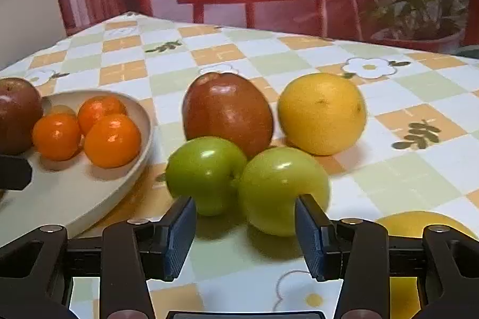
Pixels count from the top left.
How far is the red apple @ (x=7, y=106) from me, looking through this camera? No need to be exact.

27cm

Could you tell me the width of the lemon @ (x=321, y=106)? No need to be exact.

6cm

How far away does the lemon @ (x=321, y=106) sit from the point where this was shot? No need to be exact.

24cm

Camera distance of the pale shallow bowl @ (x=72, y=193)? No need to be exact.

25cm

